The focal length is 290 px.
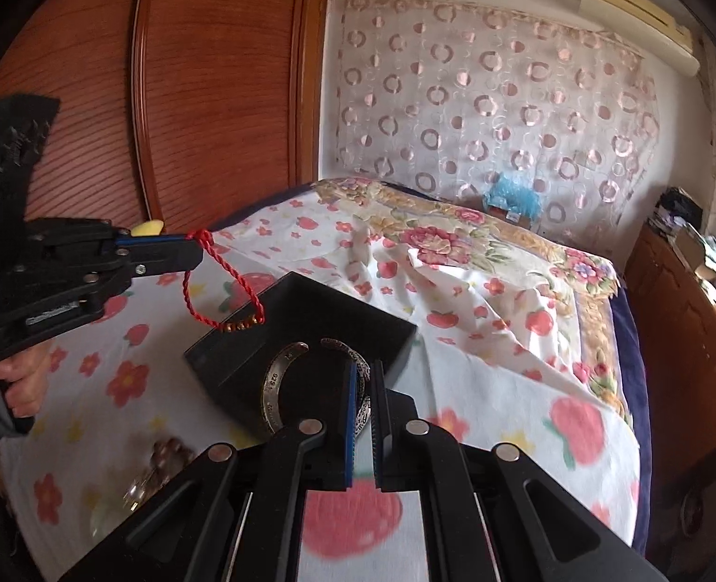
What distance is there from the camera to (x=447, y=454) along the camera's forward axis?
64mm

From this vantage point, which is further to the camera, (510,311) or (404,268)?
(404,268)

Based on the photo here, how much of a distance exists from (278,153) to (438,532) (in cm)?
131.2

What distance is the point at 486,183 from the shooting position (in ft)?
5.625

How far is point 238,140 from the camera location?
0.911 meters

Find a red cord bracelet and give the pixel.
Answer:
(222, 282)

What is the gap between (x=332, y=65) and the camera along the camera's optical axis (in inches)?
66.08

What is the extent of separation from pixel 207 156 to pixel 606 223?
2.190 meters

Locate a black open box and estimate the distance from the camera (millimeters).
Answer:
[327, 320], 255 millimeters

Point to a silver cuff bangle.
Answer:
[275, 379]

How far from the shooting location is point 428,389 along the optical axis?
0.767 ft

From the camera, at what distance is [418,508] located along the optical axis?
0.501ft

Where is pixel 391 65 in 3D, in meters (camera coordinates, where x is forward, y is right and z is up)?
(1.515, 0.217, 1.532)

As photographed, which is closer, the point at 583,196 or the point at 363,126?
the point at 583,196

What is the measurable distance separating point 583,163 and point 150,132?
6.986 feet

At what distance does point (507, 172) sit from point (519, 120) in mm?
369

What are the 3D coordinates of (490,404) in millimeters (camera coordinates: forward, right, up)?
(220, 115, -99)

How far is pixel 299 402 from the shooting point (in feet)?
0.622

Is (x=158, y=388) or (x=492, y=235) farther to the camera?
(x=492, y=235)

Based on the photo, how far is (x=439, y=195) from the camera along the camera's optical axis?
1915 mm

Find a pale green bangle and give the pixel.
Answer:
(110, 513)

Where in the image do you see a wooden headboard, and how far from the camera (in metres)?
[199, 99], 0.679 metres
